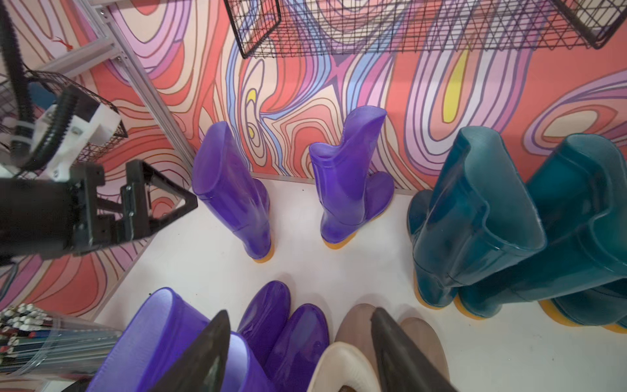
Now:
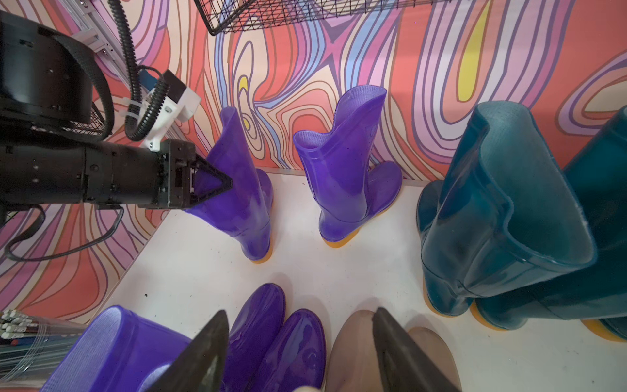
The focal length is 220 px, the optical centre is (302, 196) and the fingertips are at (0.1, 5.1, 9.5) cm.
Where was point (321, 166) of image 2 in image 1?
[331, 174]
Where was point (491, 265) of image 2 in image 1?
[472, 255]
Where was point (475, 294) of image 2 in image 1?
[459, 283]
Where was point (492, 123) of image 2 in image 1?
[472, 143]
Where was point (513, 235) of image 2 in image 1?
[489, 229]
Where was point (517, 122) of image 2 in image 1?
[491, 143]
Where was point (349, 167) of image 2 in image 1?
[353, 176]
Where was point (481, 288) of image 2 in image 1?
[464, 277]
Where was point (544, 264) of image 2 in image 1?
[512, 250]
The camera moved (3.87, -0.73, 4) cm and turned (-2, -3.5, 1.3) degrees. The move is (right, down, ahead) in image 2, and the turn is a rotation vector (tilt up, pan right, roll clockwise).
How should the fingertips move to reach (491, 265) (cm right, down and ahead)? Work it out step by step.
Same point in image 1: (472, 255)
Lens distortion: small
With the camera's turn undone = (472, 255) rotated by (2, 3.5, -1.3) degrees = (494, 245)
Parallax in y = 245 − 265 = -20 px
Pixels from centre = 245 − 196 = 49 px
Depth = (focal length × move down − pixels from centre × move ahead) / parallax = (220 × (-0.73) − 49 × 4) / (-20) = (-160.6 − 196) / (-20) = -356.6 / (-20) = 17.8 cm
Right of the camera ≈ 15.3 cm
Down from the camera ≈ 5.3 cm
From the fingertips = (right, down, depth) − fingertips = (15.3, 5.3, 17.8) − (0.1, 5.1, 9.5) = (15.2, 0.2, 8.3) cm
Would closing now pinch that exact spot? no
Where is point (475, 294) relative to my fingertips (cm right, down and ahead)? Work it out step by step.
Same point in image 1: (459, 283)
Lens distortion: small
With the camera's turn undone = (459, 283) rotated by (2, 3.5, -1.3) degrees = (480, 274)
Parallax in y = 274 − 294 = -20 px
Pixels from centre = 274 − 196 = 78 px
Depth = (focal length × move down − pixels from centre × move ahead) / parallax = (220 × (-0.73) − 78 × 4) / (-20) = (-160.6 − 312) / (-20) = -472.6 / (-20) = 23.6 cm
Right of the camera ≈ 18.6 cm
Down from the camera ≈ 9.9 cm
From the fingertips = (right, down, depth) − fingertips = (18.6, 9.9, 23.6) − (0.1, 5.1, 9.5) = (18.5, 4.8, 14.1) cm
Would closing now pinch that exact spot? no
